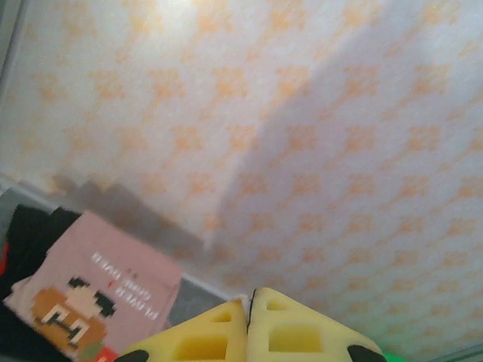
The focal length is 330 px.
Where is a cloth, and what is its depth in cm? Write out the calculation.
Location: (101, 294)
Endpoints: (56, 345), (141, 243)
Size in the image = sqrt((141 - 56)**2 + (345 - 243)**2) = 133 px
Physical size ~ 19.7 cm
Distance from the camera = focal length * physical size / size in the image = 330 * 19.7 / 133 = 48.9 cm
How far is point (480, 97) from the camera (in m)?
0.462
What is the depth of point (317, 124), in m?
0.510
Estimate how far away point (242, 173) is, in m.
0.580
